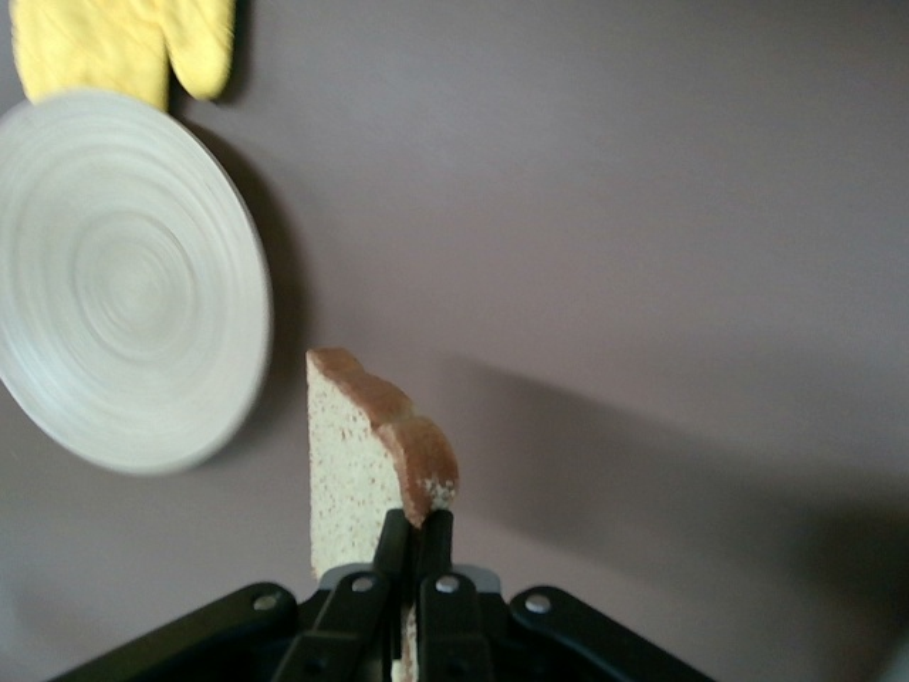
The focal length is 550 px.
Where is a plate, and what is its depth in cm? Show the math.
Pixel: (137, 297)
Edge pixels: (135, 100), (135, 472)
Apparent size = 472 - 100 = 372 px
Real size: about 30.6 cm
Depth = focal length * real size / apparent size = 550 * 30.6 / 372 = 45.2 cm
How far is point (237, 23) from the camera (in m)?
0.40
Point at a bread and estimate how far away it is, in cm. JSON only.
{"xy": [379, 458], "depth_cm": 16.5}
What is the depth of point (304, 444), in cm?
45.5
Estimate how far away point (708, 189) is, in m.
0.33
